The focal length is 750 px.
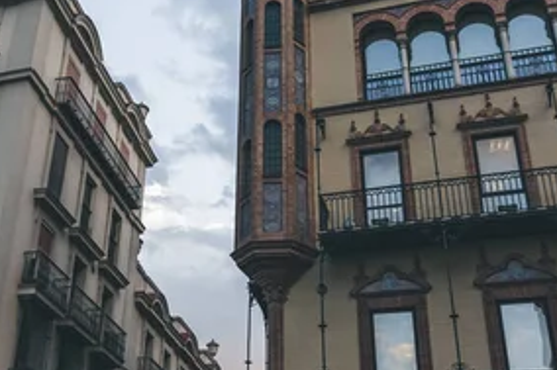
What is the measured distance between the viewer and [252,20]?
73.2 feet

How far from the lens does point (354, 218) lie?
19188mm

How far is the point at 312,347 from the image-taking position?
18240mm

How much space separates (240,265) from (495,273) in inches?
239

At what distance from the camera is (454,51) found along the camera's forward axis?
21111 millimetres

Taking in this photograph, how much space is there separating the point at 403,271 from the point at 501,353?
2.85 metres

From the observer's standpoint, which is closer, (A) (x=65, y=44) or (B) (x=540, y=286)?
(B) (x=540, y=286)

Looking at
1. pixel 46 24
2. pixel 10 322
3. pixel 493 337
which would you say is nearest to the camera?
pixel 493 337

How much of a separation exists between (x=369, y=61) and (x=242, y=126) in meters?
4.23

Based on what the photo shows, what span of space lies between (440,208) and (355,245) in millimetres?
2240

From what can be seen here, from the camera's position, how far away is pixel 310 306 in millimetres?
18710

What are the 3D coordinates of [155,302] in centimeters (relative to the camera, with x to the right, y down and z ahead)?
(-566, 540, 3458)

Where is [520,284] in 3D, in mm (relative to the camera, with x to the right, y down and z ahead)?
(5465, 2250, 17683)

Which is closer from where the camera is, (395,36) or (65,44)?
(395,36)

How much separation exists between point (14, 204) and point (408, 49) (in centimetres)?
1215

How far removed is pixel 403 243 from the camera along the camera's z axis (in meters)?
18.6

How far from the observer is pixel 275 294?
1882 cm

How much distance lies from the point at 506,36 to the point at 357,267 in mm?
7755

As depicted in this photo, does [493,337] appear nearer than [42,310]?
Yes

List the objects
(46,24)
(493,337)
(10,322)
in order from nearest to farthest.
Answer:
(493,337)
(10,322)
(46,24)

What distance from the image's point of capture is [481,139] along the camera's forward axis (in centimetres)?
1962

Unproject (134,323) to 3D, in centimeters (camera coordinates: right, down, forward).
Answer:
(-603, 580, 3133)

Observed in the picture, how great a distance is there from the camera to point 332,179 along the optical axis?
20042 millimetres
